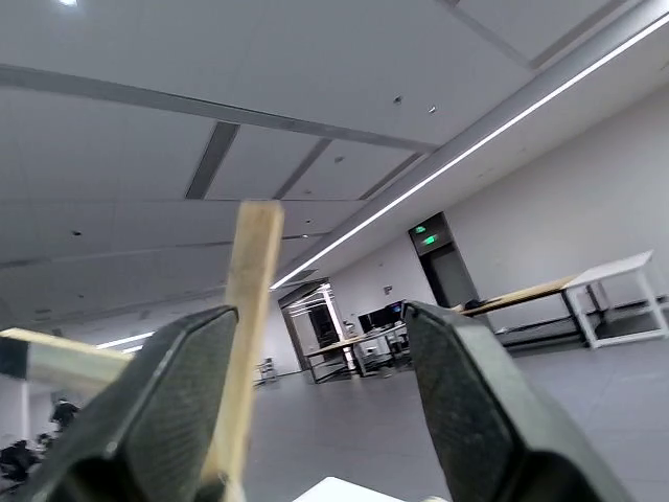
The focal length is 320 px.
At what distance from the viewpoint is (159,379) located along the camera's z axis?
0.187ft

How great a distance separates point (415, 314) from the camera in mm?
88

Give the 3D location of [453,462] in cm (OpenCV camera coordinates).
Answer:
(2.6, 4.0, 6.8)

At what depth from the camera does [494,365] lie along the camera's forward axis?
0.063 m

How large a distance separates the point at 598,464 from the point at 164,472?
0.231 ft

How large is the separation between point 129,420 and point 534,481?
0.065 m

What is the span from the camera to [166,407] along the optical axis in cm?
5.8

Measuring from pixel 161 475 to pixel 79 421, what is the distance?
16 mm

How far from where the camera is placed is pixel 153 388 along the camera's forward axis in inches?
2.17

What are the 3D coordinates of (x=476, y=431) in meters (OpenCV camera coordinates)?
(0.027, 0.030, 0.060)

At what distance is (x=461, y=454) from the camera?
0.212 feet

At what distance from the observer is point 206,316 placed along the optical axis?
0.081m

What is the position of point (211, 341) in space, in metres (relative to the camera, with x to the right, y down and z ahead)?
(-0.030, 0.017, 0.080)

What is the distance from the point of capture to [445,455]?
7.1 cm

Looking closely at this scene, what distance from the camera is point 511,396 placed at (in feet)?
0.187
